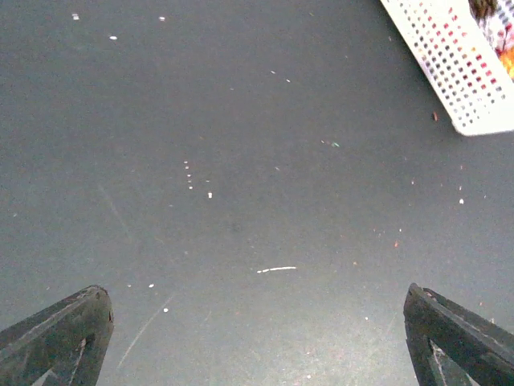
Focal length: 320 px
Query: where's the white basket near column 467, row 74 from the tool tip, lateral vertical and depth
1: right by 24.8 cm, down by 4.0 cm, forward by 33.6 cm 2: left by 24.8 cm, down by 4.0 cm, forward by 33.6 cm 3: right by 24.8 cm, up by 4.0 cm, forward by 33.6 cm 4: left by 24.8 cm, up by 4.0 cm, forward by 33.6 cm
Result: 3
